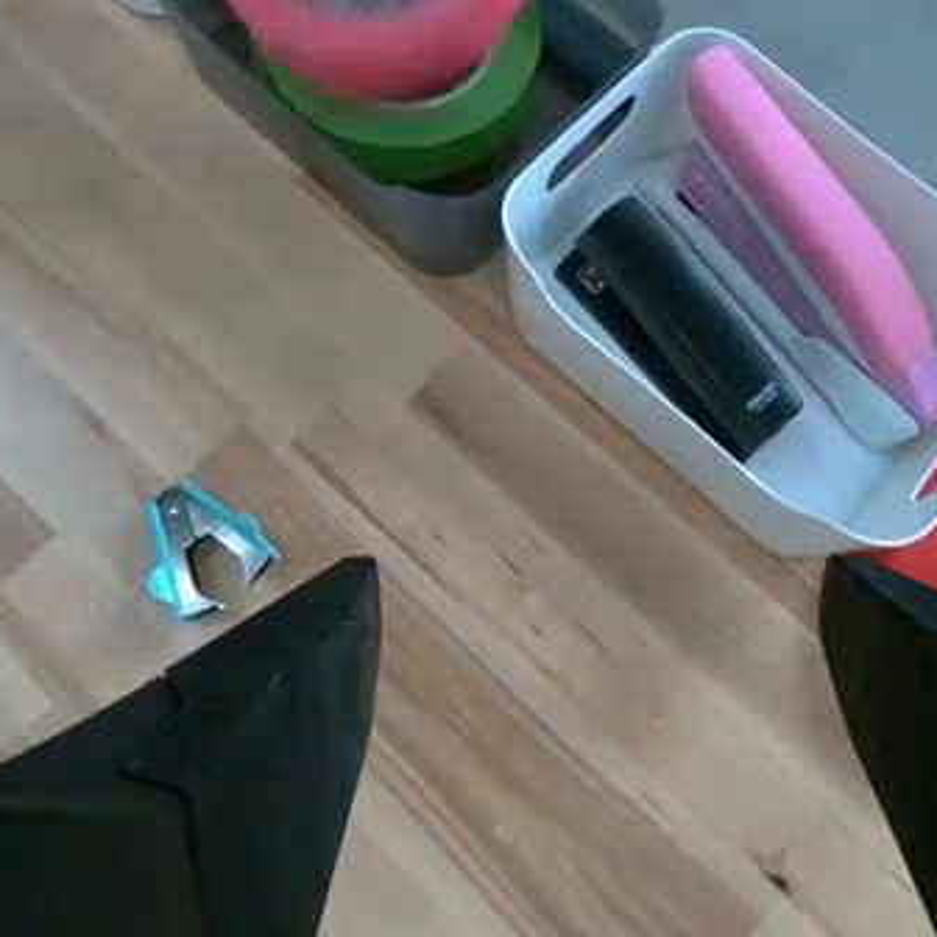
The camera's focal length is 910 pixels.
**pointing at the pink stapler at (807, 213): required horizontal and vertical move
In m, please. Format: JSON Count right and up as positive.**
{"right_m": 0.098, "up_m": 0.014}

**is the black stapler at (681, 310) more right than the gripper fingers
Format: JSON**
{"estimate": true}

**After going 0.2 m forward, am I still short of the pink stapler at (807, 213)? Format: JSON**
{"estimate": true}

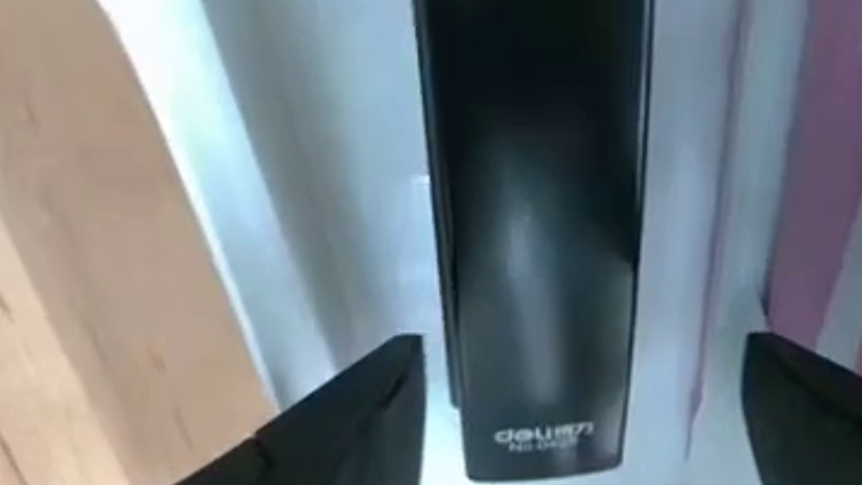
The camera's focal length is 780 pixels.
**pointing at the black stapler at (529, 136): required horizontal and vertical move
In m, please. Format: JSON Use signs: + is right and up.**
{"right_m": -0.009, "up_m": 0.032}

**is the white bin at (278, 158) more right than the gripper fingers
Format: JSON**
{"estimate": false}

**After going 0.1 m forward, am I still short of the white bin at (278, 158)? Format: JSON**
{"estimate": false}

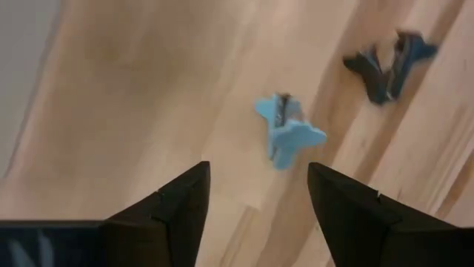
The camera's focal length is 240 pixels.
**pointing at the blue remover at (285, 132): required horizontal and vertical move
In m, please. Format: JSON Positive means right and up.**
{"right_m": 0.019, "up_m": 0.006}

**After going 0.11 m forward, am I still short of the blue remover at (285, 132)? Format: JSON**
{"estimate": false}

